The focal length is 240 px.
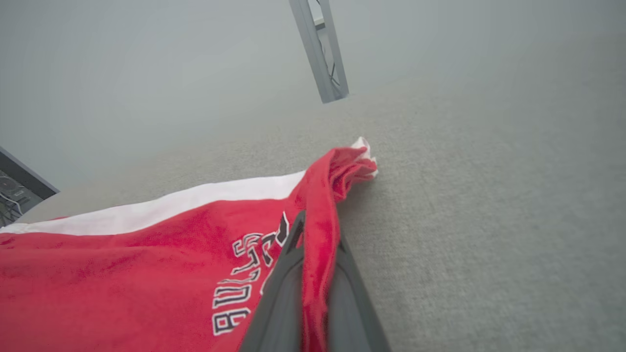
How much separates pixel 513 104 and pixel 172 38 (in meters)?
0.636

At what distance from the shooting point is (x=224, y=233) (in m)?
0.159

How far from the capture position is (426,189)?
154mm

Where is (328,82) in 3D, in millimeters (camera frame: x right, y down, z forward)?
(38, -278, 591)

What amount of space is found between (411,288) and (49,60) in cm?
87.9

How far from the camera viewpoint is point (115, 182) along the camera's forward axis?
1.190ft

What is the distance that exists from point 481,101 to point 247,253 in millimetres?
230

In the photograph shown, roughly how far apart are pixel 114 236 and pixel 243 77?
503mm

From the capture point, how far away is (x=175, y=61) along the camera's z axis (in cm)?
54.9

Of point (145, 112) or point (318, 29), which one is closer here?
point (318, 29)

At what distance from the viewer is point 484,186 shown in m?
0.143

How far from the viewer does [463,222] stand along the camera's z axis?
13.1cm

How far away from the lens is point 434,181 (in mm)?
156

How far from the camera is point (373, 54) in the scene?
1.779 feet

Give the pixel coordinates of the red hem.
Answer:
[320,230]

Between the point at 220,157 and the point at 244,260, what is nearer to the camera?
the point at 244,260

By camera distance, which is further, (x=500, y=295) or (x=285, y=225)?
(x=285, y=225)

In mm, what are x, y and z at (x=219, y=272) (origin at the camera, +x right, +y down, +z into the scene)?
(-57, 46, 145)
